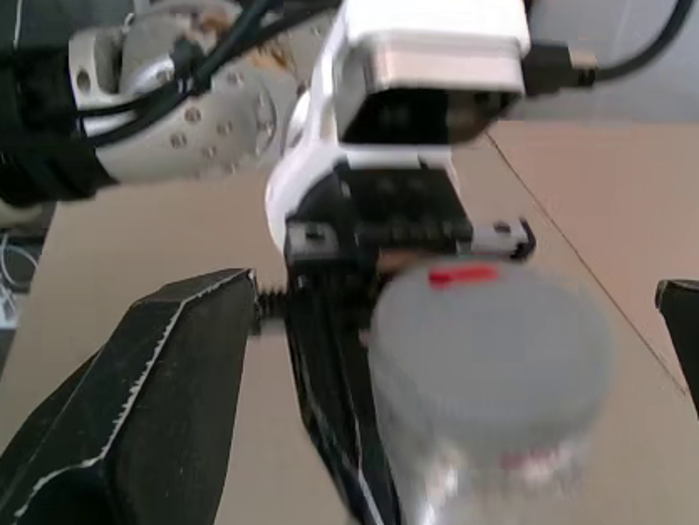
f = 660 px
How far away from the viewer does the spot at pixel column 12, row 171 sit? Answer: approx. 10.0 inches
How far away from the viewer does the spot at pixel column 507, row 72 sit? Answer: approx. 6.1 inches
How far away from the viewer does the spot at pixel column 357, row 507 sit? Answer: approx. 5.4 inches
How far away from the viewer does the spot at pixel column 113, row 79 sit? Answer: approx. 9.7 inches
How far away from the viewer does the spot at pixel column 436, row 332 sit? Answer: approx. 5.0 inches
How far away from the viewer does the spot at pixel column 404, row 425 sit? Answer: approx. 4.8 inches
